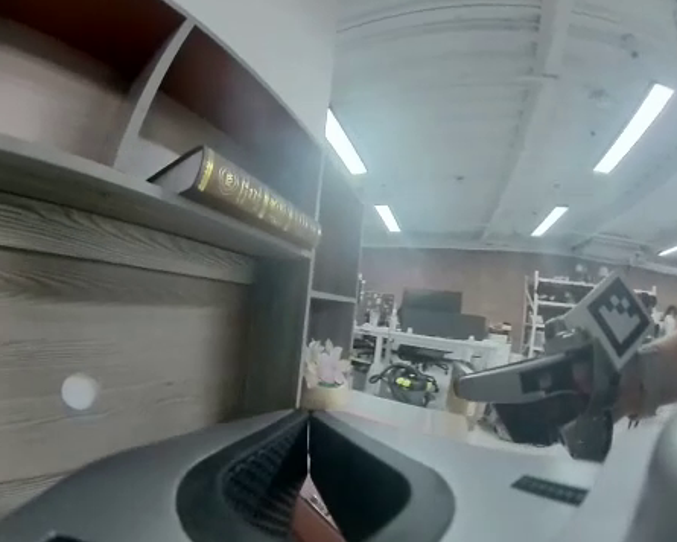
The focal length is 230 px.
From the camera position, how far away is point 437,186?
3245 mm

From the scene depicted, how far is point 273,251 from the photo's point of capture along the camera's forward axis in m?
0.359

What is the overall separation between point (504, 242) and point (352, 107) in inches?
150.38

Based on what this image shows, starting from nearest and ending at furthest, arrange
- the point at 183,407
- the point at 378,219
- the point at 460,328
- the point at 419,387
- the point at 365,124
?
1. the point at 183,407
2. the point at 419,387
3. the point at 460,328
4. the point at 365,124
5. the point at 378,219

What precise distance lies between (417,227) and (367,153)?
2.408 meters

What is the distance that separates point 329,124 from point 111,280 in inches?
79.29

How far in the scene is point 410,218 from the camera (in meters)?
4.427

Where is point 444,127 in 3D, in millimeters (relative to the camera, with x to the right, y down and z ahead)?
(1116, -1487, 2153)

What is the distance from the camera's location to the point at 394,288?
4.589m

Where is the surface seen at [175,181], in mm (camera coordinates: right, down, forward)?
(-153, -91, 185)

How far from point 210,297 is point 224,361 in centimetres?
12.7

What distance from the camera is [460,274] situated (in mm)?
4271

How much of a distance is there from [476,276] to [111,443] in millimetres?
4979

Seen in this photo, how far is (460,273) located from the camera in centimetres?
427.9

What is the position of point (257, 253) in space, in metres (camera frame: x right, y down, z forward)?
(-0.136, -0.032, 0.376)

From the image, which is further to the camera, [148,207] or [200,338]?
[200,338]

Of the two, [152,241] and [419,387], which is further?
[419,387]

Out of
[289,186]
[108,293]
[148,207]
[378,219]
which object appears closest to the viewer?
[148,207]

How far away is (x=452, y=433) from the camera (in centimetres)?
43.0

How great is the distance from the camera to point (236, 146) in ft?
1.281

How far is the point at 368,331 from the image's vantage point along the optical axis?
2445 mm

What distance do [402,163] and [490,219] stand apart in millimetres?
2116

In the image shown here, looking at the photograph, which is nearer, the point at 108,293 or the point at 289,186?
the point at 108,293
